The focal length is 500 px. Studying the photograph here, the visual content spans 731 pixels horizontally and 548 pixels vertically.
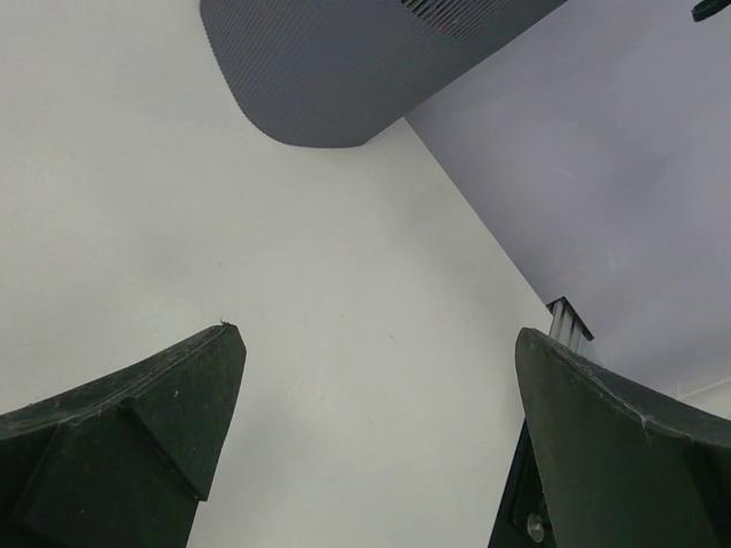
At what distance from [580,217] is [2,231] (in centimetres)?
69.1

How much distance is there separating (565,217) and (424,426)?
16.63 inches

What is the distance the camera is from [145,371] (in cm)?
10.4

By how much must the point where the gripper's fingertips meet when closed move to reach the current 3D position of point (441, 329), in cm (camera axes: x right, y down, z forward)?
(8.6, 4.7, 42.6)

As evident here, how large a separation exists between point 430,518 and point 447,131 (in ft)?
1.753

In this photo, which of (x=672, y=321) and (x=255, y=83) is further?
(x=672, y=321)

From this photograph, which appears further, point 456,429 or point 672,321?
point 672,321

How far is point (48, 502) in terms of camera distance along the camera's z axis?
0.227 feet

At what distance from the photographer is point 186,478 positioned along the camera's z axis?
11.2cm

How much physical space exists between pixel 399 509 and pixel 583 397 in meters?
0.392

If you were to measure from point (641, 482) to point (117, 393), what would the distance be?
9.0cm

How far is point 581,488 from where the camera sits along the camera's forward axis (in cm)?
9.3

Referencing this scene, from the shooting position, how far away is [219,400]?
132 millimetres

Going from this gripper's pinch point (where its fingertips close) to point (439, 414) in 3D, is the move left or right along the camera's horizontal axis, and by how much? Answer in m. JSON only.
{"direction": "right", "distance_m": 0.074}

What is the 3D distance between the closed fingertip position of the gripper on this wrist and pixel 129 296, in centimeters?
27.3

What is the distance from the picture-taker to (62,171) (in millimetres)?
366

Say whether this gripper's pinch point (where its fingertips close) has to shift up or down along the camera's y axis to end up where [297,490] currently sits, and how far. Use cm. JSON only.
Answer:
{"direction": "down", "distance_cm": 14.9}

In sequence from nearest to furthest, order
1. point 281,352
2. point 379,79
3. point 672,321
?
point 281,352 → point 379,79 → point 672,321

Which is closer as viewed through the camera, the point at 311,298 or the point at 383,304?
the point at 311,298

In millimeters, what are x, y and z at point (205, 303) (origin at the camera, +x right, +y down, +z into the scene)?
(-126, 23, 396)

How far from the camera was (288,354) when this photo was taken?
1.399 feet

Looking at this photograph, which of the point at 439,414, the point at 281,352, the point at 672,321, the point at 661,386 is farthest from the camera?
the point at 661,386

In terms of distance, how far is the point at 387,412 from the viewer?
18.62 inches

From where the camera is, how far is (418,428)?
0.490 m

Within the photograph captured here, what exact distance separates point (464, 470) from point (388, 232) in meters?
0.275

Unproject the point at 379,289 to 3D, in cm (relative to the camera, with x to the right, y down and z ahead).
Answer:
(1.6, 1.7, 53.3)

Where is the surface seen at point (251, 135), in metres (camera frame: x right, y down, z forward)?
(-0.113, -0.138, 0.502)
